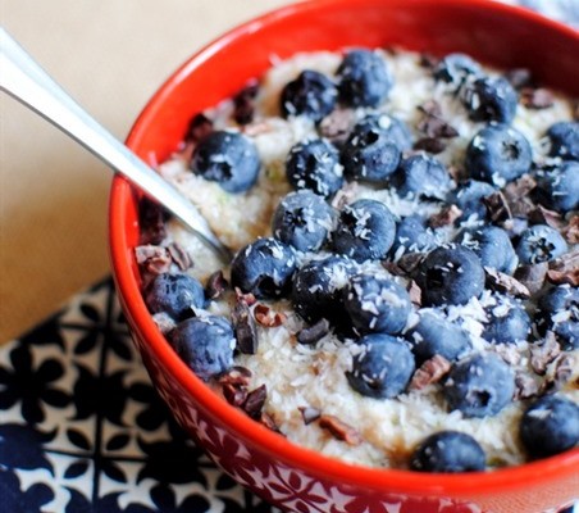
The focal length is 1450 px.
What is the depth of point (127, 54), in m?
0.426
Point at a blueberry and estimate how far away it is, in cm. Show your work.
Location: (448, 453)
Edge pixels: (413, 454), (483, 453)
Span in the image = sqrt((483 - 413)^2 + (454 - 453)^2) = 70 px
Real span: about 1.5 cm
Depth = focal length * real span / span in the image = 1450 * 1.5 / 70 = 31.1 cm
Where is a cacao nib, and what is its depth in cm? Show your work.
Location: (245, 327)
Edge pixels: (238, 299), (250, 353)
Span in the image = sqrt((250 - 238)^2 + (353 - 299)^2) = 55 px
Real span: about 1.2 cm
Depth = focal length * real span / span in the image = 1450 * 1.2 / 55 = 31.6 cm
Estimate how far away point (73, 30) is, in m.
0.419
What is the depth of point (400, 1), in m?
0.385
